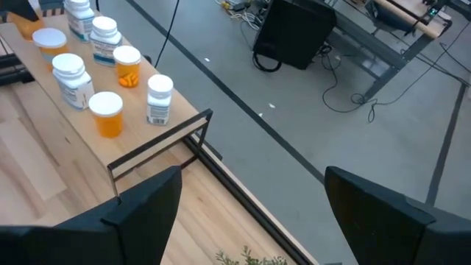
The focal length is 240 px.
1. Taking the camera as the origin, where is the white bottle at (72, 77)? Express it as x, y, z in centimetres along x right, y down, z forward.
[-24.2, -8.4, 35.6]
